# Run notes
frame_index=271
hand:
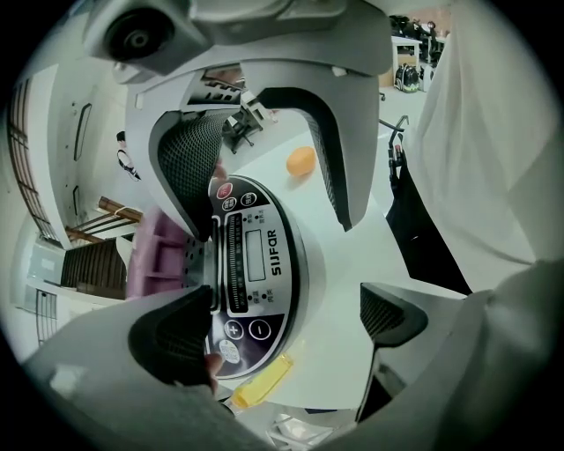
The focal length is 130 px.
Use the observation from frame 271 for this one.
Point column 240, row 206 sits 12.0 cm from the camera.
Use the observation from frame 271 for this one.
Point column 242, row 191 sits 12.9 cm from the camera.
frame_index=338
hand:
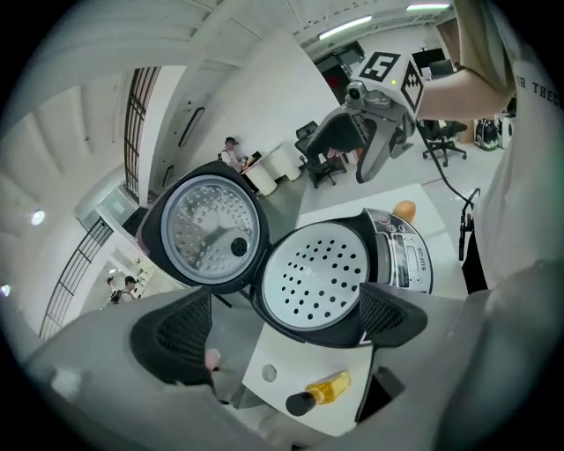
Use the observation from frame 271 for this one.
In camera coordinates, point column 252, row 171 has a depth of 47.2 cm.
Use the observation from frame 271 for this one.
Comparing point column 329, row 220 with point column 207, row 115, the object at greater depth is point column 329, row 220.
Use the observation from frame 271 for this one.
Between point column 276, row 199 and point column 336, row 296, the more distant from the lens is point column 336, row 296.
